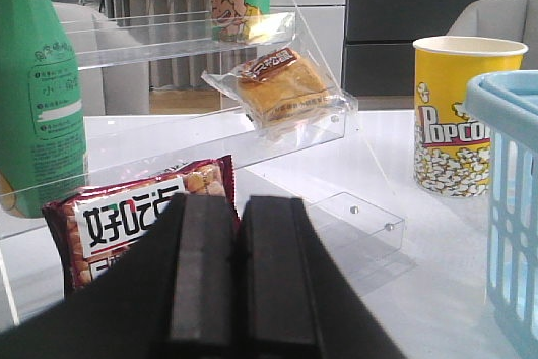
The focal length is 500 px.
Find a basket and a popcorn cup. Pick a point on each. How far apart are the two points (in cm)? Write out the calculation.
Basket: pixel (518, 104), depth ≈ 31.3 cm
Popcorn cup: pixel (453, 140), depth ≈ 57.6 cm
Difference across the image ≈ 8.0 cm
Depth difference = 57.6 - 31.3 = 26.3 cm
Total distance = sqrt(difference across the image^2 + depth difference^2) = sqrt(8.0^2 + 26.3^2) = 27.5 cm
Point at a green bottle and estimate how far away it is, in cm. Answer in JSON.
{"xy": [28, 78], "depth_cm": 33.1}
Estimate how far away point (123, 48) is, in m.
0.444
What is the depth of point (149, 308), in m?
0.073
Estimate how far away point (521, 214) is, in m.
0.338
